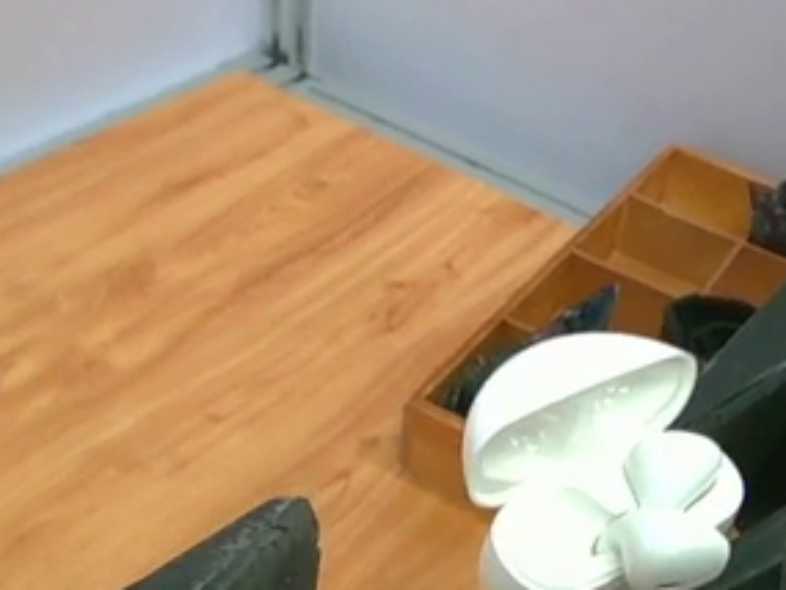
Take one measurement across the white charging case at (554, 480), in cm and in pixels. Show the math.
True size ≈ 2.9 cm
Edge pixels: (465, 458), (634, 501)
Size in the image = √((634 - 465)² + (501 - 458)²) = 174 px
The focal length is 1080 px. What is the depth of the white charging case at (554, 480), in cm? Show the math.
Distance = focal length × true size / size in the image = 1080 × 2.9 / 174 = 18.0 cm
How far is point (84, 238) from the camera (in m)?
0.668
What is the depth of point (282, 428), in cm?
57.4
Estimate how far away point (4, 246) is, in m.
0.648
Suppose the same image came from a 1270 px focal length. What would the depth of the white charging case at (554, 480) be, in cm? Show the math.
Distance = focal length × true size / size in the image = 1270 × 2.9 / 174 = 21.2 cm
